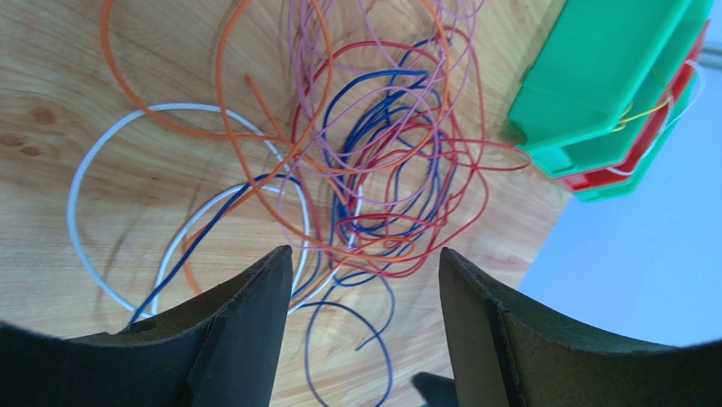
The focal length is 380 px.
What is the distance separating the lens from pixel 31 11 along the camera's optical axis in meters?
0.10

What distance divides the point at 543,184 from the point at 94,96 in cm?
49.2

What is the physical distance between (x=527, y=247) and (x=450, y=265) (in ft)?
1.69

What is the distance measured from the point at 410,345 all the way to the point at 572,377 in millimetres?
390

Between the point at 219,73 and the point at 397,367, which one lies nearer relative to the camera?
the point at 219,73

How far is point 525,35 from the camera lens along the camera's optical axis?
285 millimetres

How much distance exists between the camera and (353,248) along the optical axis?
24.9cm

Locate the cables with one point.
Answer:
(374, 162)

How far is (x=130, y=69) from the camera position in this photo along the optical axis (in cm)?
12.1

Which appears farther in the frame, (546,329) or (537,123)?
(537,123)

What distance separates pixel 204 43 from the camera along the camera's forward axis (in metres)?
0.13

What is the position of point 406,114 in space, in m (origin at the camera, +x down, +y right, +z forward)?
(-0.050, 0.026, 0.218)

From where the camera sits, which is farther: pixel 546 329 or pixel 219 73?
pixel 219 73

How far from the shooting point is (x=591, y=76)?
0.28m

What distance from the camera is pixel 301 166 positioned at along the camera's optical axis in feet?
0.60

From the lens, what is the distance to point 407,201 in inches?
10.73

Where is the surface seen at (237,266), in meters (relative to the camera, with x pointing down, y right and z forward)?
(0.031, -0.061, 0.189)

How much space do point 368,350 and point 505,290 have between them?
272 mm
